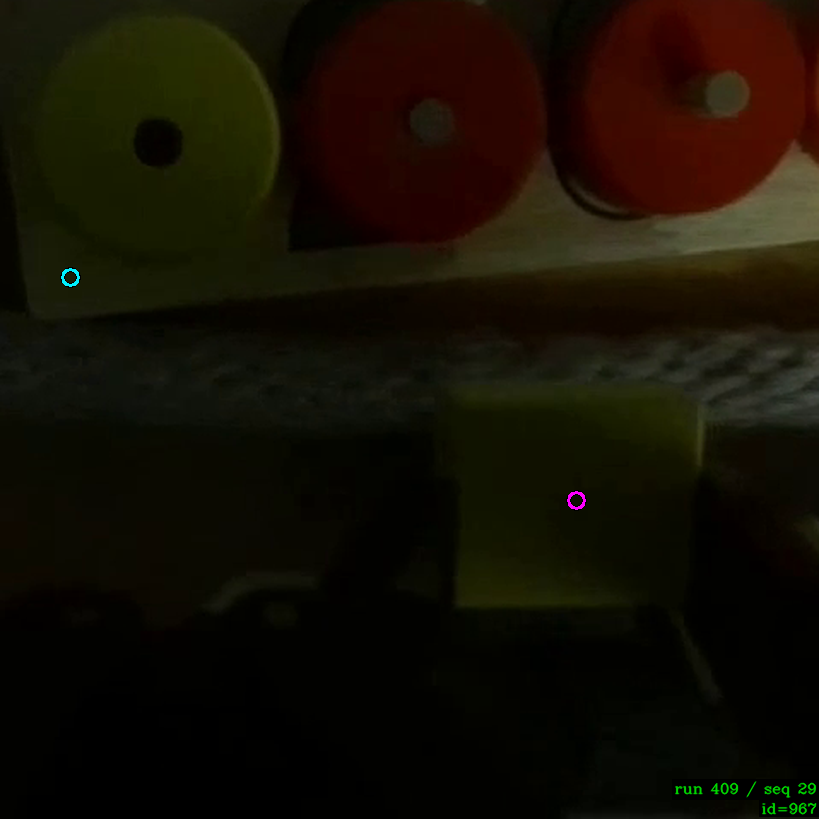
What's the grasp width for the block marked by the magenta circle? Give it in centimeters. 3.0 cm.
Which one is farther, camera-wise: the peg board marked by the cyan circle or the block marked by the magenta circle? The peg board.
